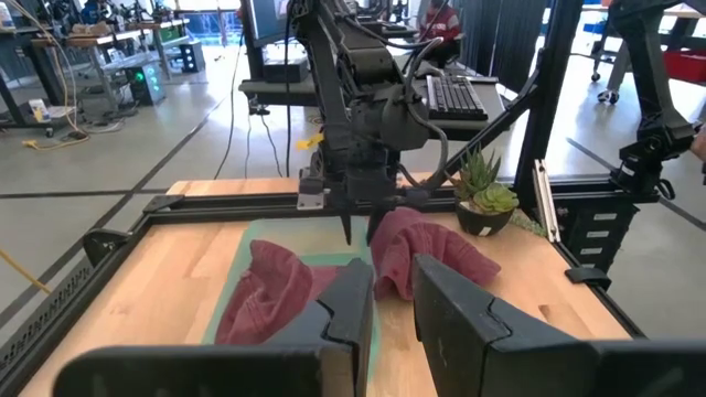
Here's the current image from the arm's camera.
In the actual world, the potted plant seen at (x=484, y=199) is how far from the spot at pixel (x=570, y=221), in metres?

Approximately 0.256 metres

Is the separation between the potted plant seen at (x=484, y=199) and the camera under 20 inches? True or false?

False

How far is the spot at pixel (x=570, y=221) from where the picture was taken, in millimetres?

Approximately 731 millimetres

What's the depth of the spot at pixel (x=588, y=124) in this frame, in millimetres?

Approximately 3550 millimetres

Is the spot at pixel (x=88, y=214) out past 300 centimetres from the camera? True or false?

False

